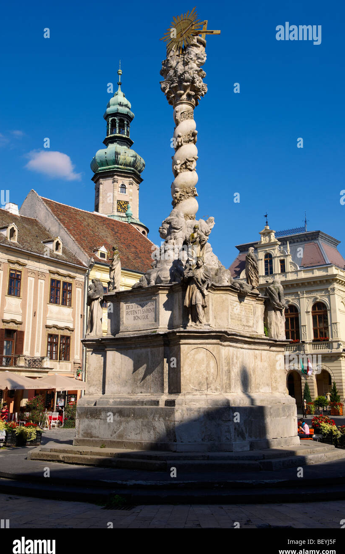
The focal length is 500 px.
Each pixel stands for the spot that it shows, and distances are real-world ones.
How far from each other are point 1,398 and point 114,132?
4814 centimetres

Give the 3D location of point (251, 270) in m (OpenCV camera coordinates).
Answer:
(2.04, -0.16, 12.97)

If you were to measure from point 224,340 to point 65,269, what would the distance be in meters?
27.4

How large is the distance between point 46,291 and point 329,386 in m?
27.1

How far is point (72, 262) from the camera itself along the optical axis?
37.6 metres

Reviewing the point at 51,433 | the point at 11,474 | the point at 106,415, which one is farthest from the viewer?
the point at 51,433

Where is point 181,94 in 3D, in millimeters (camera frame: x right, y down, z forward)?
(254, -5234, 14417)

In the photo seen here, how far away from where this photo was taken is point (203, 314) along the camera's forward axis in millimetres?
10982

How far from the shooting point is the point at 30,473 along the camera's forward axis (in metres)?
9.19

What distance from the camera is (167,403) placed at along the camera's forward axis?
10.5m

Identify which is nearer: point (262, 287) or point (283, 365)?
point (283, 365)

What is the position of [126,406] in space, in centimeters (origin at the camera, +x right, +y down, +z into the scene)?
(-103, 286, 1119)

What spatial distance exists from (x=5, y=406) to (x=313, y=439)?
1962 centimetres

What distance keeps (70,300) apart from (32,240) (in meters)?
5.09

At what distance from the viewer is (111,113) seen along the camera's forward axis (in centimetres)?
6872

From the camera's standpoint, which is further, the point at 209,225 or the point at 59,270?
the point at 59,270

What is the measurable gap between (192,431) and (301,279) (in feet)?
132

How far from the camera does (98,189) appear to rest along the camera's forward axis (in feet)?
220

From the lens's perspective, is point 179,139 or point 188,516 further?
point 179,139

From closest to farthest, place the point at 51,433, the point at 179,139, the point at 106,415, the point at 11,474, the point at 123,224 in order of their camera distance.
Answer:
the point at 11,474
the point at 106,415
the point at 179,139
the point at 51,433
the point at 123,224

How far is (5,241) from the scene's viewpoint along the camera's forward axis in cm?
3302

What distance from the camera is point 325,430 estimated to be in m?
14.5

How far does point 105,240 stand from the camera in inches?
1717
